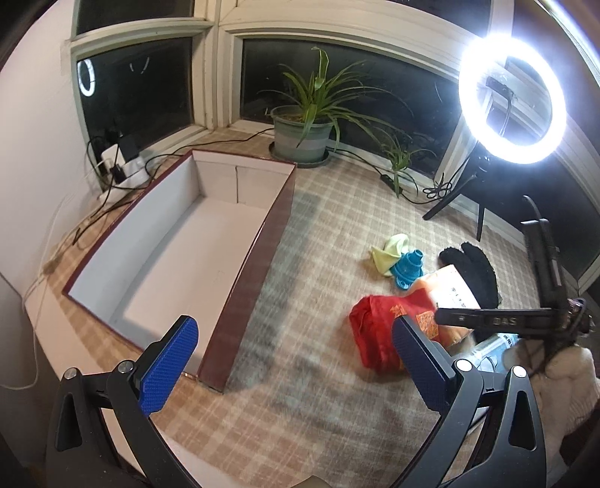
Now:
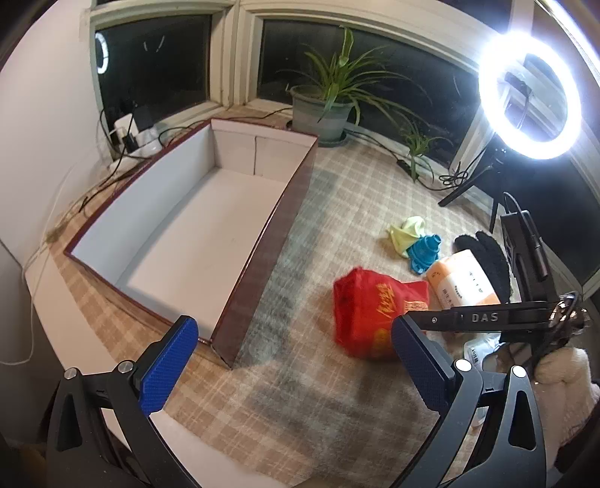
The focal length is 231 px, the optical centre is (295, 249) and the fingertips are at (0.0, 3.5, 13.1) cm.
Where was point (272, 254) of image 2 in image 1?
[255, 284]
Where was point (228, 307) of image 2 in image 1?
[215, 337]
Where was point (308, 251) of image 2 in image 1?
[290, 279]
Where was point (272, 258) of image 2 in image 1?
[255, 288]
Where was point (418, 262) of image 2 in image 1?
[402, 278]
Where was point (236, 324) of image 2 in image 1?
[224, 352]
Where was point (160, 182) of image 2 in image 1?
[147, 217]
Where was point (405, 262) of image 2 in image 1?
[387, 282]
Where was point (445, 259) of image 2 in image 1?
[428, 275]
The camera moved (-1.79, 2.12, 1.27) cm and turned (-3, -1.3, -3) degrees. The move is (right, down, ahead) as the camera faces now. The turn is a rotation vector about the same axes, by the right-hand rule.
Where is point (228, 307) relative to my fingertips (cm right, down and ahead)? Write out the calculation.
In image 1: (215, 337)
Lens distortion: too large to triangulate
Depth: about 14.0 cm
Right of the camera: about -4.3 cm
Down from the camera: about 3.7 cm
From the fingertips = (right, down, depth) - fingertips = (-4.3, 3.7, 14.0) - (0.0, 3.5, 13.1) = (-4.3, 0.2, 0.9) cm
Between the fingers? maybe
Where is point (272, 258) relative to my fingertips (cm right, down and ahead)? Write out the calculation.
In image 1: (255, 288)
Lens distortion: too large to triangulate
Depth: about 24.6 cm
Right of the camera: about -2.6 cm
Down from the camera: about 0.9 cm
From the fingertips = (right, down, depth) - fingertips = (-2.6, 0.9, 24.6) - (0.0, 3.5, 13.1) = (-2.6, -2.6, 11.5) cm
Between the fingers? no
